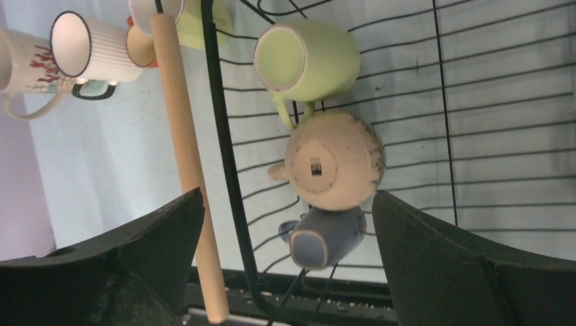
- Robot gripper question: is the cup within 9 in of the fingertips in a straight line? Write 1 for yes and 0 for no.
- 1
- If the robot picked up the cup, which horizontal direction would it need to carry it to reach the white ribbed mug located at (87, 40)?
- left
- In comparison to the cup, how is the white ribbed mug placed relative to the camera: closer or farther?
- farther
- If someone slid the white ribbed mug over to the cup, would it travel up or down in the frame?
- down
